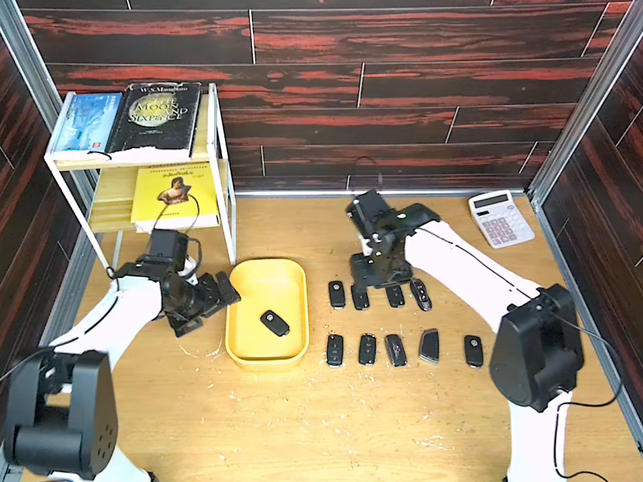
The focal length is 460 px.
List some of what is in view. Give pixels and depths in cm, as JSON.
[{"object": "black VW car key", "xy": [273, 321], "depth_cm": 98.4}, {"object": "dark grey car key", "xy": [428, 339], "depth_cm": 96.0}, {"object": "blue book", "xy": [89, 125], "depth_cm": 87.0}, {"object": "black book", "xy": [149, 115], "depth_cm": 88.0}, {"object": "black three-button car key", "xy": [369, 343], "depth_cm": 95.1}, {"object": "silver-edged car key", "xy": [396, 355], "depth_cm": 93.1}]
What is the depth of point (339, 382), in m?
0.912
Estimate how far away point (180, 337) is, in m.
0.857
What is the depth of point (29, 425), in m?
0.458
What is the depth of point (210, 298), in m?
0.817
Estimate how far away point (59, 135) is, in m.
0.842
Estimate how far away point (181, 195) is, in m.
0.962
